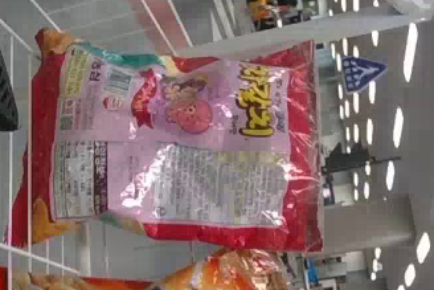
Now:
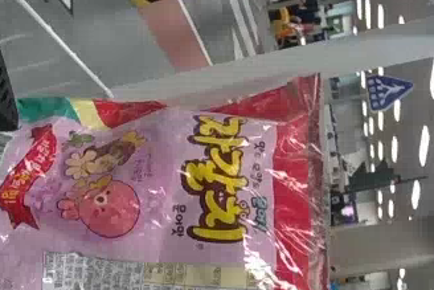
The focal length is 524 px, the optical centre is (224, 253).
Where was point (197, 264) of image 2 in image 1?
[245, 150]
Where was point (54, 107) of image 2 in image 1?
[148, 60]
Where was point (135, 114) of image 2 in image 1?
[199, 64]
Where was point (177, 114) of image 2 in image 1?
[228, 63]
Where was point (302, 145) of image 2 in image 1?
[303, 83]
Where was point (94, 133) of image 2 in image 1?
[175, 75]
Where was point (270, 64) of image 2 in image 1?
[281, 34]
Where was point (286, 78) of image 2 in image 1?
[292, 44]
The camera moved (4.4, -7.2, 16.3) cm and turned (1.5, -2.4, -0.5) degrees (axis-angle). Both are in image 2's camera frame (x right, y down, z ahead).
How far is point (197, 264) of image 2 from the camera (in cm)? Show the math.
In image 1: (245, 150)
Lens distortion: small
Without the rotation = (245, 150) rotated by (-1.5, 2.4, 0.5) degrees = (268, 164)
Disparity in y = 164 - 264 = -100 px
Pixels from centre = 164 - 253 = -89 px
Depth = (focal length * move down - pixels from centre * move ahead) / disparity = (524 * (-7.2) - (-89) * 16.3) / (-100) = (-3772.8 - (-1450.7)) / (-100) = -2322.1 / (-100) = 23.2 cm
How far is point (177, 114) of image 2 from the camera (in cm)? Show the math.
In image 1: (228, 63)
Lens distortion: small
Without the rotation = (228, 63) rotated by (-1.5, 2.4, 0.5) degrees = (251, 78)
Disparity in x = 251 - 177 = 74 px
Pixels from centre = 251 - 224 = 27 px
Depth = (focal length * move right - pixels from centre * move ahead) / disparity = (524 * 4.4 - 27 * 16.3) / 74 = (2305.6 - 440.1) / 74 = 1865.5 / 74 = 25.2 cm
